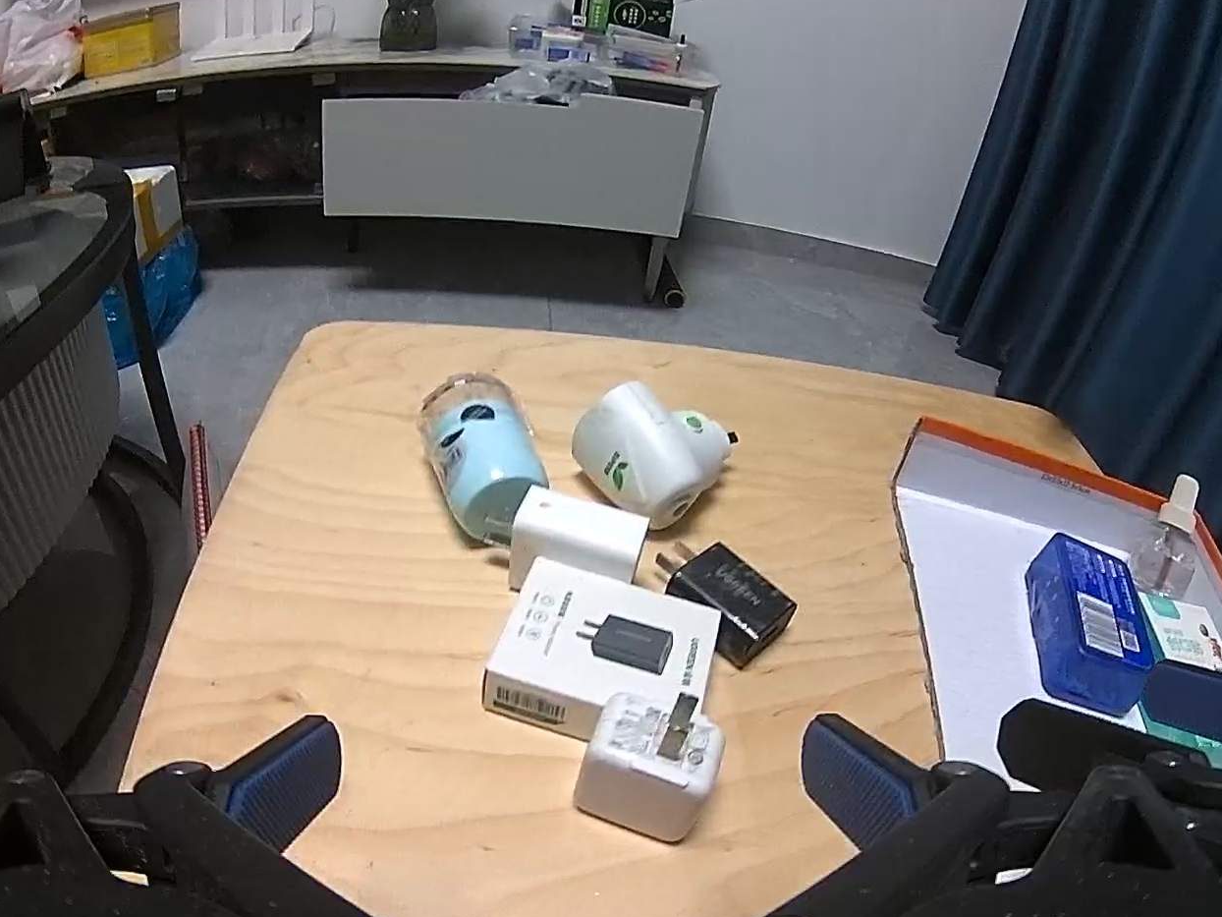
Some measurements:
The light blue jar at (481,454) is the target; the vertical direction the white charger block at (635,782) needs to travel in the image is up.
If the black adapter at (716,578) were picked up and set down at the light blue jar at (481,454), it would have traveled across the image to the left.
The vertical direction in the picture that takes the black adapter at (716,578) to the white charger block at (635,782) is down.
